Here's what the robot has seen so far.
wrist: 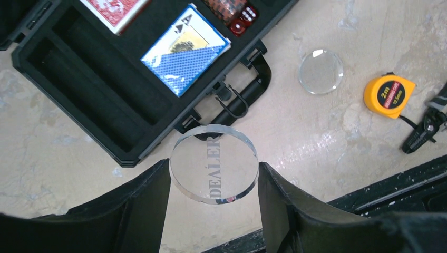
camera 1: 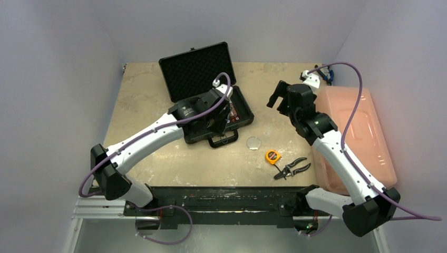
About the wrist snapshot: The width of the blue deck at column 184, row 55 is 9.0 cm.
